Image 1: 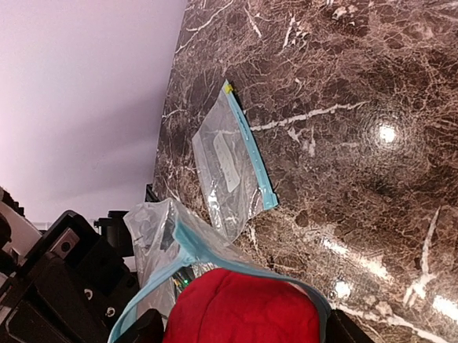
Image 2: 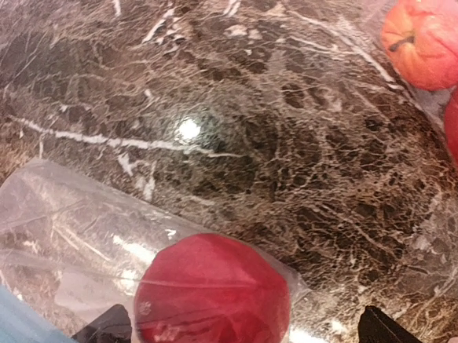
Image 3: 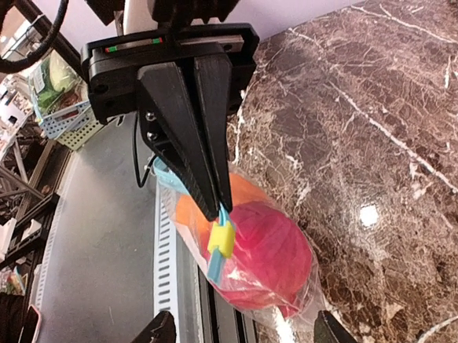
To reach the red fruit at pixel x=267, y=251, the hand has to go right.
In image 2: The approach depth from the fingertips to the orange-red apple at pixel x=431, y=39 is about 0.07 meters.
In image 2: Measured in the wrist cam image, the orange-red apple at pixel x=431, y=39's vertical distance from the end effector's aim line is 0.11 meters up.
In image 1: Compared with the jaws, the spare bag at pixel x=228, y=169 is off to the left.
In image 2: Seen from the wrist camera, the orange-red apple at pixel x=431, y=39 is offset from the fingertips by 0.10 meters to the right.
